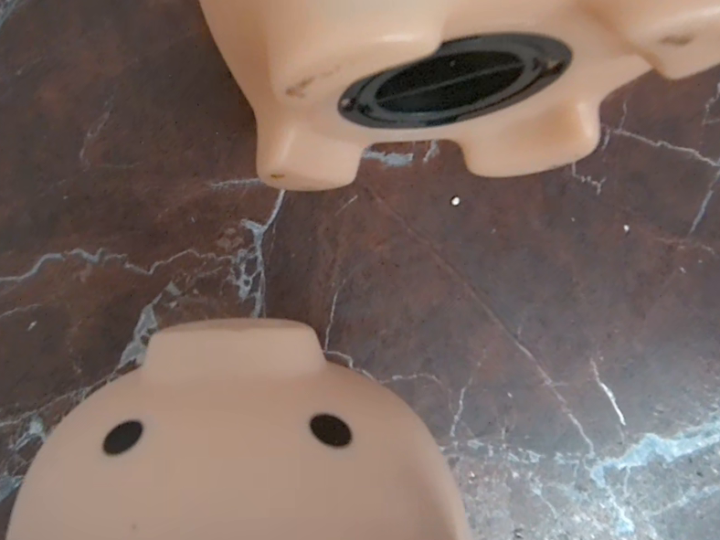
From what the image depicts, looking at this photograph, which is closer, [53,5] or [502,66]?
[502,66]

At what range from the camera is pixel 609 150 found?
199 millimetres

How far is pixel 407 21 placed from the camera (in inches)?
3.51

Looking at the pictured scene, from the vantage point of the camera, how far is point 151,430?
10.3cm

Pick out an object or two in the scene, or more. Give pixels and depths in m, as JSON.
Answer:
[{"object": "black plug", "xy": [454, 88], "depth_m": 0.132}]

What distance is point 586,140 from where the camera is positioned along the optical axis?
0.487 feet

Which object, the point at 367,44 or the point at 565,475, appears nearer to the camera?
the point at 367,44

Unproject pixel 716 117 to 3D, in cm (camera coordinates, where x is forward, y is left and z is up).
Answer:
(20.4, -10.1, 4.2)

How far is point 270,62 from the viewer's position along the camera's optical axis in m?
0.094

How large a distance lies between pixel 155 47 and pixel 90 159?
37mm

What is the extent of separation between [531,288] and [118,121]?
0.132 metres

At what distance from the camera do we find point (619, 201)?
20.1 centimetres

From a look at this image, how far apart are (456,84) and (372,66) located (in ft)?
0.132

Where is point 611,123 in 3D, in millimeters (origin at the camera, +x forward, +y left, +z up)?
(199, -71, 41)

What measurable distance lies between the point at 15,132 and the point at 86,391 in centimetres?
7.7

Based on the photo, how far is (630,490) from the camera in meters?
0.206

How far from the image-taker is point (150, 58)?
17.3 cm

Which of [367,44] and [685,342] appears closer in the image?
[367,44]
